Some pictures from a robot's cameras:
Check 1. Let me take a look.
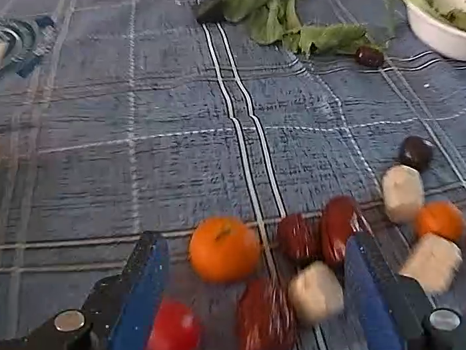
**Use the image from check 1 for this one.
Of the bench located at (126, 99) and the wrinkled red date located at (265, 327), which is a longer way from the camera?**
The bench is further away.

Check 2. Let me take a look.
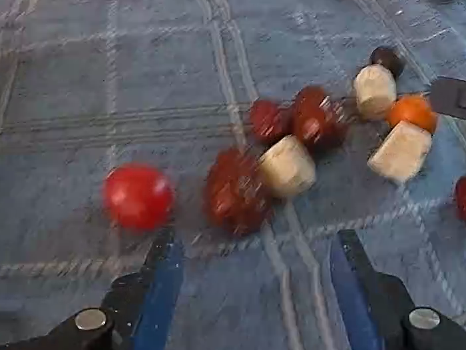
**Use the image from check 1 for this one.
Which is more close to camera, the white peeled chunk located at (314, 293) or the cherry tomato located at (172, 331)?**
I'd say the cherry tomato.

